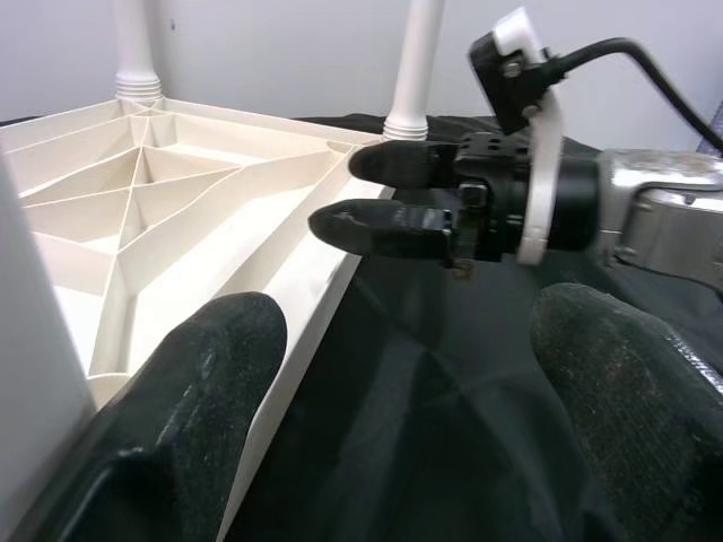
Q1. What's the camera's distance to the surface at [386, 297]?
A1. Measured from the camera, the surface at [386, 297] is 0.292 m away.

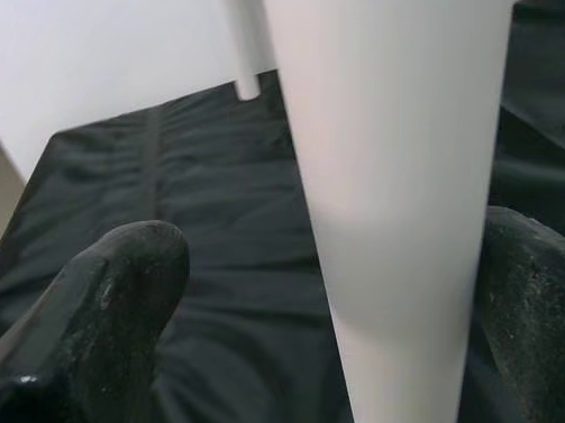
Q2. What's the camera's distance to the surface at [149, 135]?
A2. Measured from the camera, the surface at [149, 135] is 0.532 m away.

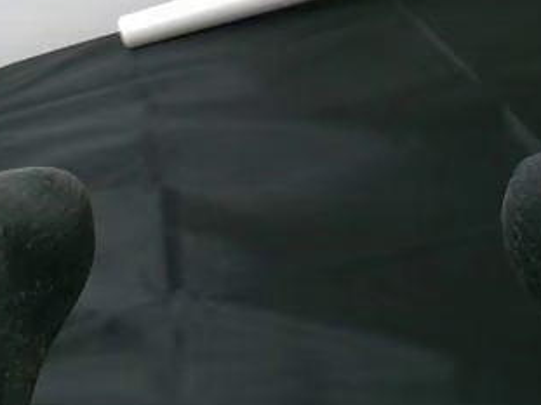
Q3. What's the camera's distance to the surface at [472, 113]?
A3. Measured from the camera, the surface at [472, 113] is 0.375 m away.

